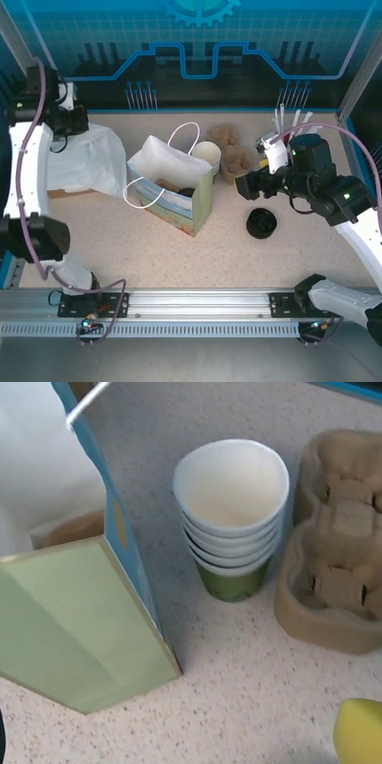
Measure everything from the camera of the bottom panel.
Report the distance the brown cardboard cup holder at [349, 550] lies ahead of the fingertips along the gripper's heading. That'd be 266 millimeters.
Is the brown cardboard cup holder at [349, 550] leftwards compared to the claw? Nope.
